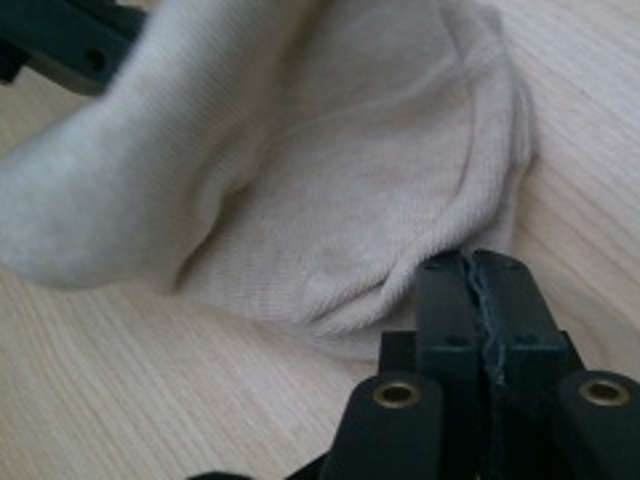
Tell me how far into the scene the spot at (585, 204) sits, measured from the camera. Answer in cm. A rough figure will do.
11 centimetres
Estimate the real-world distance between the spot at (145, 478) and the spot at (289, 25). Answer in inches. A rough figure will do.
4 inches
